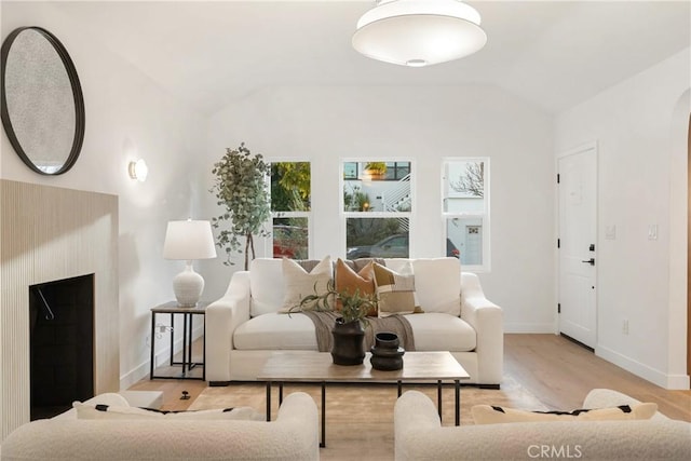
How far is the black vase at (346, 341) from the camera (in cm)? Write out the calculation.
Endpoints: (341, 317), (341, 365)
Physical size: about 26.5 cm
Size in pixels = 365 - 317 = 48 px
Focal length: about 500 px
Distance from the camera = focal length * physical size / size in pixels = 500 * 26.5 / 48 = 276.0 cm
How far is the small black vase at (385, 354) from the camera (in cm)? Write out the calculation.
Endpoints: (387, 332), (387, 371)
Physical size: about 21.0 cm
Size in pixels = 371 - 332 = 39 px
Distance from the camera = focal length * physical size / size in pixels = 500 * 21.0 / 39 = 269.2 cm
